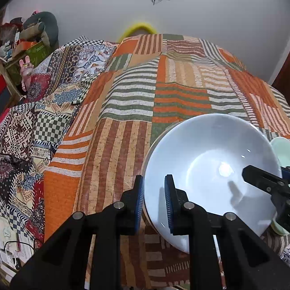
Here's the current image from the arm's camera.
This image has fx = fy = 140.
From where the camera stands, is the point at (72, 161) or the pale blue bowl at (211, 165) closer? pale blue bowl at (211, 165)
what depth is the point at (117, 79) at
Use cm. Just the number. 33
Does the camera see the point at (159, 43) at a greater distance than the point at (205, 192)? yes
Along the viewing direction, how far away is the point at (89, 212)? Use cm. Just the number. 15
